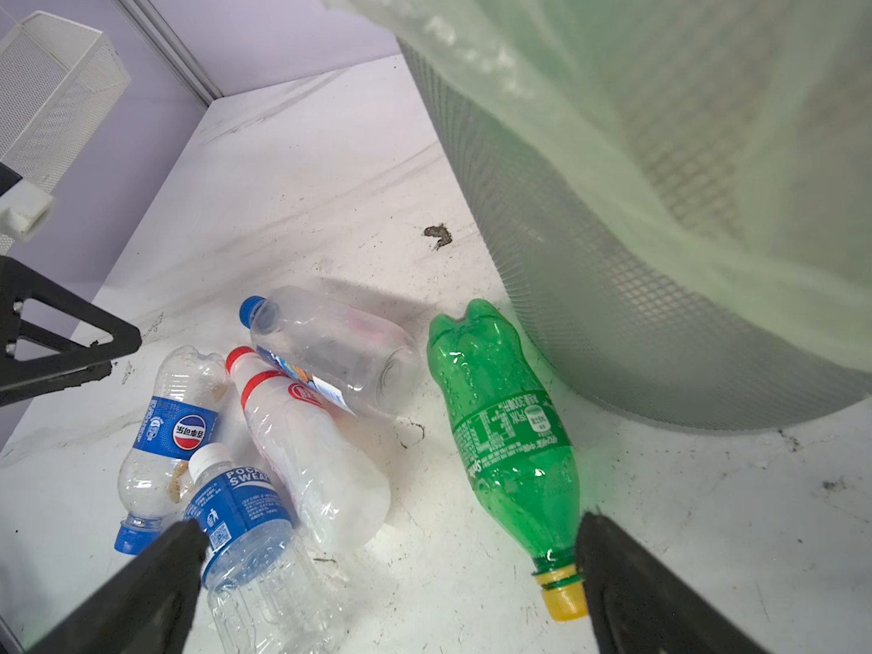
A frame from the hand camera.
Query: The green bottle: still ahead of the fingertips after they advance 4 centimetres in the direction they face? Answer yes or no.
Result: yes
Query: Relative to my fingertips, how far to the side is the green bottle? (in centimeters) Round it. Spell it out.
Result: six centimetres to the right
